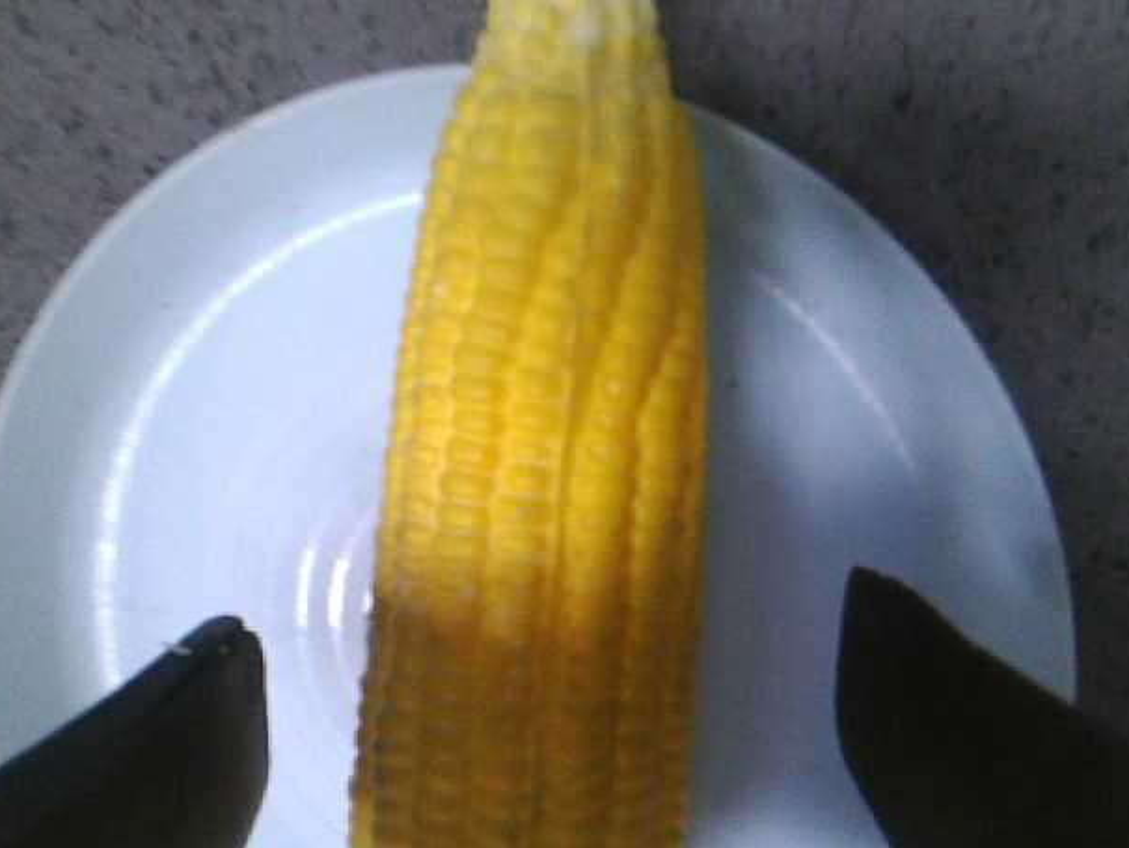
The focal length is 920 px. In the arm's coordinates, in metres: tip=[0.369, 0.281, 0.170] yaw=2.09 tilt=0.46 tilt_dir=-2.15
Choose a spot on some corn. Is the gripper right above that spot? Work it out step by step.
Corn: at (522, 765)
Going straight down, the gripper lands at: (563, 677)
Gap right in the picture ≈ -0.003 m
Gap up in the picture ≈ -0.009 m
Picture right, in the arm's axes = (cos(yaw), sin(yaw)) = (cos(2.09), sin(2.09)) = (-0.496, 0.868)
Picture up, in the arm's axes = (-sin(yaw), cos(yaw)) = (-0.868, -0.496)
Move = gap right × picture right + gap up × picture up = -0.003 × (-0.496, 0.868) + (-0.009) × (-0.868, -0.496) = (0.009, 0.002) m
Goal = tip + move = (0.369, 0.281) + (0.009, 0.002) = (0.378, 0.283) m
Length of the move = √(0.009² + 0.002²) = 0.009 m
Lined up (within 0.02 m)? 0.009 < 0.02, so yes
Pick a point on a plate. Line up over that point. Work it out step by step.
Plate: at (179, 466)
Going straight down, the gripper lands at: (563, 677)
Gap right in the picture ≈ -0.083 m
Gap up in the picture ≈ 0.029 m
Picture right, in the arm's axes = (cos(yaw), sin(yaw)) = (cos(2.09), sin(2.09)) = (-0.496, 0.868)
Picture up, in the arm's axes = (-sin(yaw), cos(yaw)) = (-0.868, -0.496)
Move = gap right × picture right + gap up × picture up = -0.083 × (-0.496, 0.868) + 0.029 × (-0.868, -0.496) = (0.016, -0.086) m
Goal = tip + move = (0.369, 0.281) + (0.016, -0.086) = (0.385, 0.195) m
Length of the move = √(0.016² + (-0.086)²) = 0.087 m
Lined up already (within 0.02 m)? 0.087 ≥ 0.02, so no
